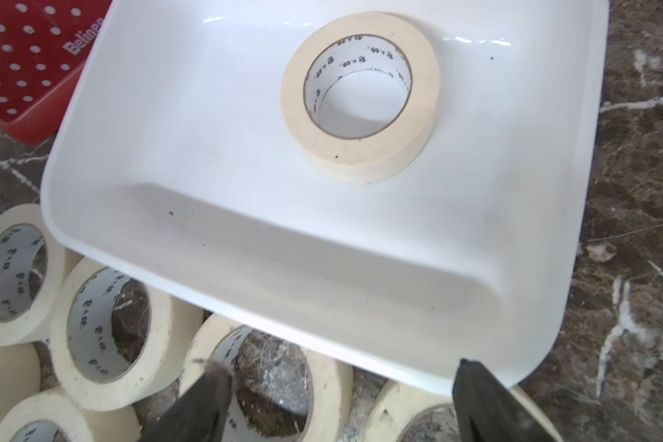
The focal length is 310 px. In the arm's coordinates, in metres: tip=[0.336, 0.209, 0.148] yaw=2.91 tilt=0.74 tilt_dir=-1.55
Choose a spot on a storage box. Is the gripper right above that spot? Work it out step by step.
Storage box: at (240, 264)
Going straight down, the gripper lands at: (374, 344)
Error right in the image ≈ -0.119 m
Error up in the image ≈ 0.043 m
Image right, in the arm's axes = (cos(yaw), sin(yaw)) = (cos(2.91), sin(2.91)) = (-0.973, 0.230)
Image up, in the arm's axes = (-sin(yaw), cos(yaw)) = (-0.230, -0.973)
Move = error right × image right + error up × image up = -0.119 × (-0.973, 0.230) + 0.043 × (-0.230, -0.973) = (0.106, -0.069) m
Goal = tip + move = (0.336, 0.209) + (0.106, -0.069) = (0.442, 0.140) m
Length of the move = √(0.106² + (-0.069)²) = 0.126 m
Lined up (within 0.02 m)? 0.126 ≥ 0.02, so no
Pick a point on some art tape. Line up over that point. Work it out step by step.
Art tape: at (358, 164)
Going straight down, the gripper lands at: (374, 344)
Error right in the image ≈ -0.013 m
Error up in the image ≈ 0.102 m
Image right, in the arm's axes = (cos(yaw), sin(yaw)) = (cos(2.91), sin(2.91)) = (-0.973, 0.230)
Image up, in the arm's axes = (-sin(yaw), cos(yaw)) = (-0.230, -0.973)
Move = error right × image right + error up × image up = -0.013 × (-0.973, 0.230) + 0.102 × (-0.230, -0.973) = (-0.011, -0.102) m
Goal = tip + move = (0.336, 0.209) + (-0.011, -0.102) = (0.325, 0.107) m
Length of the move = √((-0.011)² + (-0.102)²) = 0.103 m
Already lined up (within 0.02 m)? 0.103 ≥ 0.02, so no
